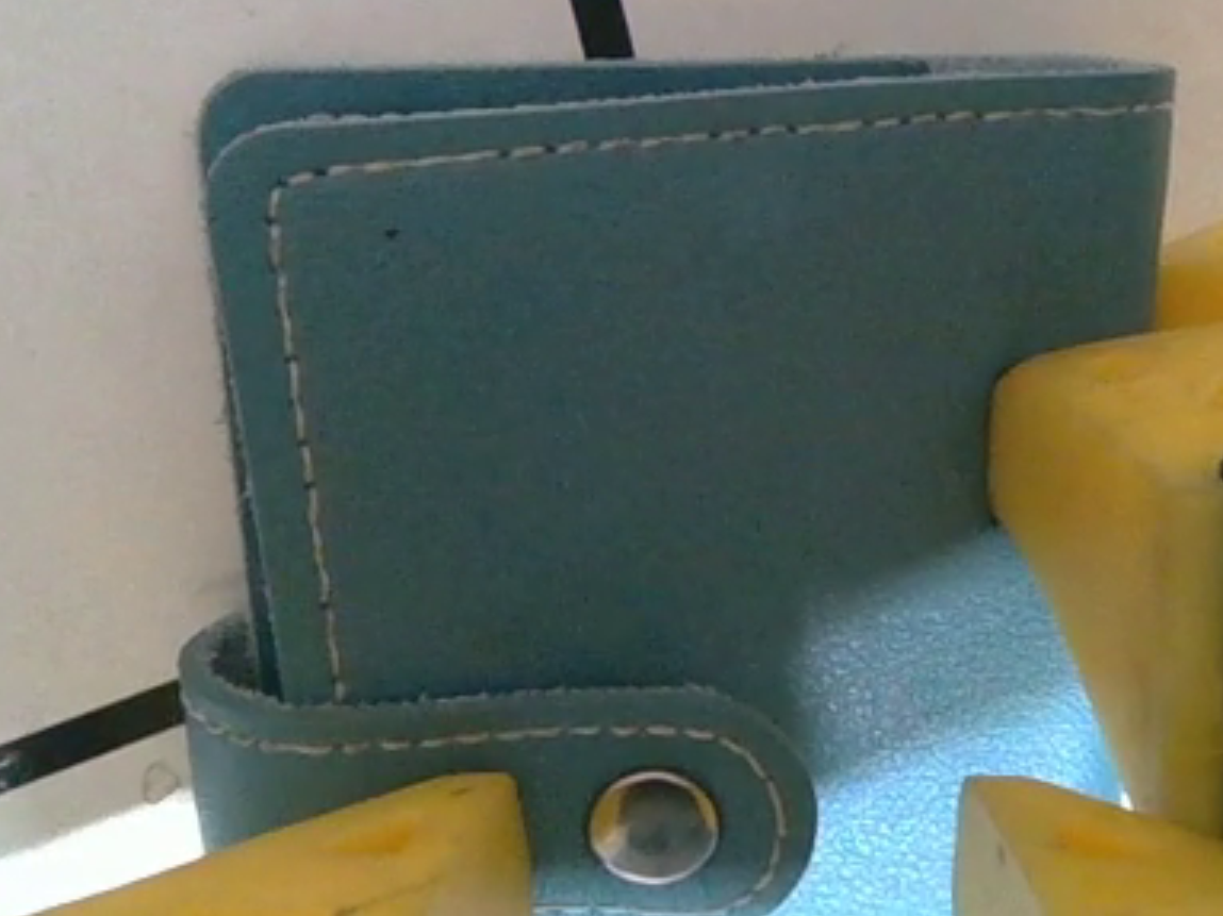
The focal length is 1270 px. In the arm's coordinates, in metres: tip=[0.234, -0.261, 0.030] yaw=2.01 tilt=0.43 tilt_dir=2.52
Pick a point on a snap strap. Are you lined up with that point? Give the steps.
Snap strap: pixel (627, 815)
Where the gripper would land: (731, 830)
Gap right in the picture ~ -0.008 m
Gap up in the picture ~ 0.002 m
Picture right, in the arm's axes = (cos(yaw), sin(yaw)) = (cos(2.01), sin(2.01)) = (-0.425, 0.905)
Picture up, in the arm's axes = (-sin(yaw), cos(yaw)) = (-0.905, -0.425)
Move = gap right * picture right + gap up * picture up = -0.008 * (-0.425, 0.905) + 0.002 * (-0.905, -0.425) = (0.002, -0.008) m
Goal = tip + move = (0.234, -0.261) + (0.002, -0.008) = (0.236, -0.269) m
Length of the move = sqrt(0.002**2 + (-0.008)**2) = 0.008 m
Lined up (within 0.02 m)? 0.008 < 0.02, so yes
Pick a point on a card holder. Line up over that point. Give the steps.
Card holder: pixel (662, 403)
Where the gripper would land: (731, 830)
Gap right in the picture ~ -0.004 m
Gap up in the picture ~ 0.032 m
Picture right, in the arm's axes = (cos(yaw), sin(yaw)) = (cos(2.01), sin(2.01)) = (-0.425, 0.905)
Picture up, in the arm's axes = (-sin(yaw), cos(yaw)) = (-0.905, -0.425)
Move = gap right * picture right + gap up * picture up = -0.004 * (-0.425, 0.905) + 0.032 * (-0.905, -0.425) = (-0.027, -0.017) m
Goal = tip + move = (0.234, -0.261) + (-0.027, -0.017) = (0.207, -0.278) m
Length of the move = sqrt((-0.027)**2 + (-0.017)**2) = 0.032 m
Lined up before moving (within 0.02 m)? 0.032 >= 0.02, so no
